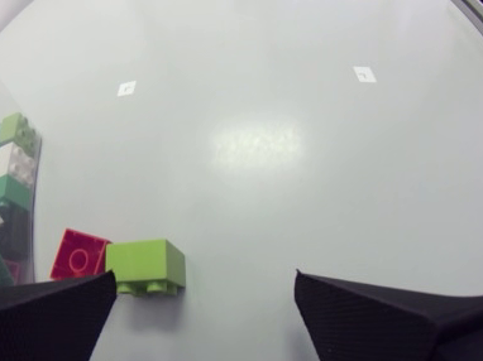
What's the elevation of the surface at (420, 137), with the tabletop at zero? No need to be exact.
approximately 0 mm
